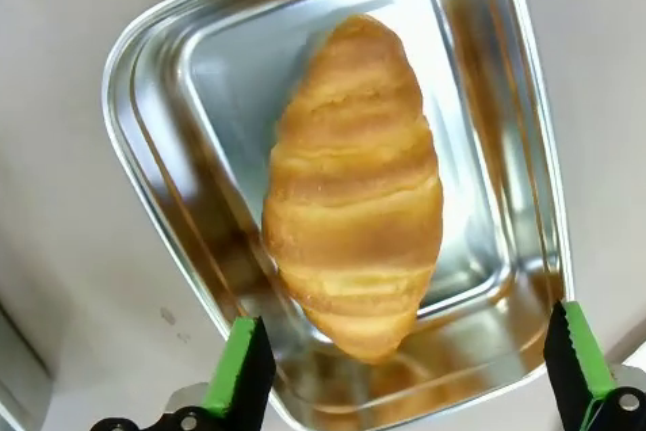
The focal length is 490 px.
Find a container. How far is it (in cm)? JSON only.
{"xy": [203, 71], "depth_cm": 17.5}
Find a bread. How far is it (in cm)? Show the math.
Location: (354, 199)
Edge pixels: (269, 175), (442, 200)
Size in the image = sqrt((442 - 269)^2 + (200 - 175)^2) = 175 px
Real size: about 6.1 cm
Distance from the camera = focal length * real size / size in the image = 490 * 6.1 / 175 = 17.1 cm
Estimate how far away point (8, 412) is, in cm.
17.7
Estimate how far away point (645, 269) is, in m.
0.253
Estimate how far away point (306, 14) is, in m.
0.170
